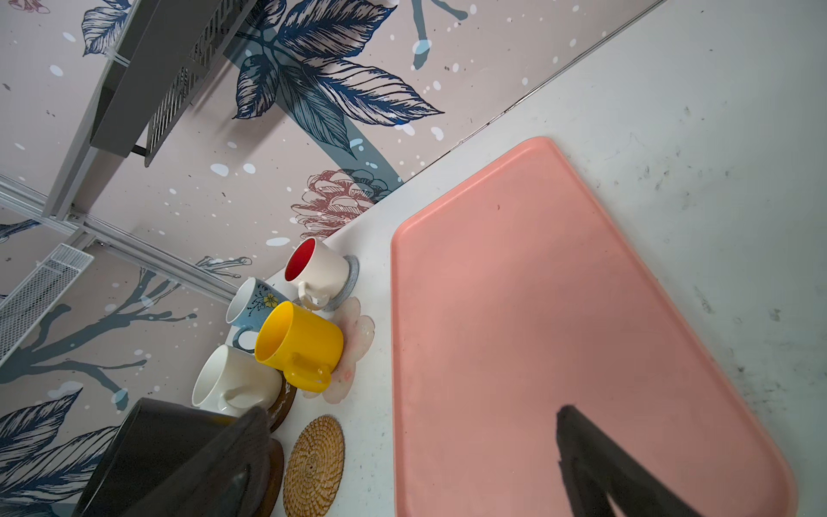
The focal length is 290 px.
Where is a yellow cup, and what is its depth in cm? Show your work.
Location: (300, 343)
Edges: (261, 327), (335, 366)
Size in pixels = √((335 - 261)² + (366 - 327)²) = 84 px
Physical size ≈ 12.0 cm
Depth = focal length × physical size / size in pixels = 290 × 12.0 / 84 = 41.4 cm
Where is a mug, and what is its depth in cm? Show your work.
Location: (237, 384)
Edges: (200, 372), (276, 399)
Size in pixels = √((276 - 200)² + (399 - 372)²) = 81 px
Physical size ≈ 12.3 cm
Depth = focal length × physical size / size in pixels = 290 × 12.3 / 81 = 44.0 cm
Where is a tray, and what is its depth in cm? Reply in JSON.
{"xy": [538, 322], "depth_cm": 27.7}
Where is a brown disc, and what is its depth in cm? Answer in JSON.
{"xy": [317, 456], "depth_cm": 36.7}
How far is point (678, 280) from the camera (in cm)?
22.8
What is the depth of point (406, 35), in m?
0.446
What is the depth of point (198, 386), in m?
0.440
